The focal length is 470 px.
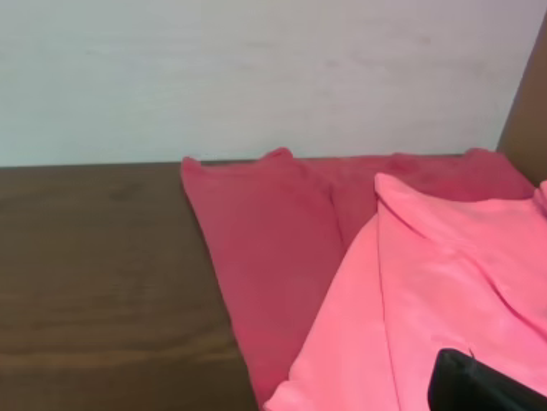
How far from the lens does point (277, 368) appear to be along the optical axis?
312mm

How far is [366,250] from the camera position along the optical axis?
1.420ft

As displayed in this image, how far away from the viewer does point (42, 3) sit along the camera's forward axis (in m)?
0.47

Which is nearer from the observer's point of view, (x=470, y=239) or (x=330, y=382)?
(x=330, y=382)

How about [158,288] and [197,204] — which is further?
[197,204]

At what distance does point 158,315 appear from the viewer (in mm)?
347

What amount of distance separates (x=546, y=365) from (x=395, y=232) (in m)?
0.17

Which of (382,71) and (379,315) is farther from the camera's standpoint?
(382,71)

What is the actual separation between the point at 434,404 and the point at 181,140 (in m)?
0.53

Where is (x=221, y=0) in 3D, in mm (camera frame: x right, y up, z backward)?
(-59, 231, -530)

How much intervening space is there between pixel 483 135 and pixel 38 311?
0.64 m

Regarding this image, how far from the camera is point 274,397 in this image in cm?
28.5

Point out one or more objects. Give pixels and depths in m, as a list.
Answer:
- pink shirt [460, 321]: 0.368 m
- red shirt [266, 250]: 0.429 m

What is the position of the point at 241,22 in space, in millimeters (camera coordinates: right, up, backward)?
(-38, 212, -547)

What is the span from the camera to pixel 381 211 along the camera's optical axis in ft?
1.65

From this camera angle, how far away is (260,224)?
18.27 inches

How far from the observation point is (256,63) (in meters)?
0.57

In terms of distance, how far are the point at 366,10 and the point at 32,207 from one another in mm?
449
